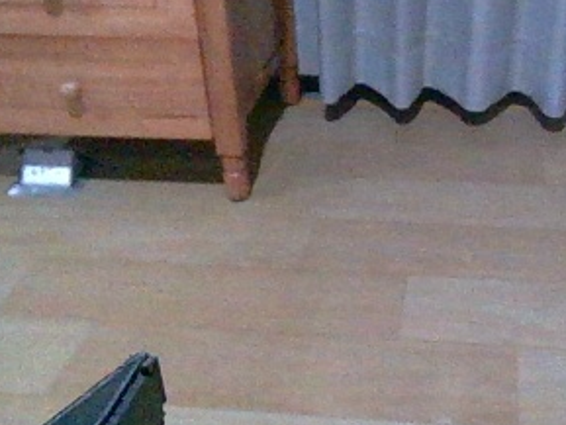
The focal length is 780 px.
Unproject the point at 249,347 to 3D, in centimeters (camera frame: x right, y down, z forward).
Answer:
(-3.7, 16.0, 94.2)

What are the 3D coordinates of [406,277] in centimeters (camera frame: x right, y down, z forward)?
(16.4, 8.6, 102.6)

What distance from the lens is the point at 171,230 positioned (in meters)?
1.182

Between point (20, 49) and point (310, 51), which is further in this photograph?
point (310, 51)

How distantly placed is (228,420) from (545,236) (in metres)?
0.522

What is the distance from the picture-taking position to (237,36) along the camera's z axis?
1.070 metres

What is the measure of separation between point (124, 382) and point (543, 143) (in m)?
1.298

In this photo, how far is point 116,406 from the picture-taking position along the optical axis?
91mm

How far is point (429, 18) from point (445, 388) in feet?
2.129

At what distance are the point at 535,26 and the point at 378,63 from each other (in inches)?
10.46

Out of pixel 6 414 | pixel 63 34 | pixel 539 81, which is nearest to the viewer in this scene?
pixel 6 414

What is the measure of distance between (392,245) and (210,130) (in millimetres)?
296

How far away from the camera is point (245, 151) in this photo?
1.156m

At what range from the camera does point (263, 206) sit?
1216 mm

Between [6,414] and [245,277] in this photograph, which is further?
[245,277]

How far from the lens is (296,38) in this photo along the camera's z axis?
1.361 meters

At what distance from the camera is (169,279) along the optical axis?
107.7 centimetres

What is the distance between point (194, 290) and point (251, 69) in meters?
0.335

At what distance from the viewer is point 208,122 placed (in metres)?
1.087

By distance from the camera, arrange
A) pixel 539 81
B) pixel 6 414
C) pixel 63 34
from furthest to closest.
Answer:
pixel 539 81, pixel 63 34, pixel 6 414

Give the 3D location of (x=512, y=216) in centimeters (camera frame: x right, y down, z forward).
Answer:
(33.9, 0.6, 112.4)

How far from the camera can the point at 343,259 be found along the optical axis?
107.5 centimetres
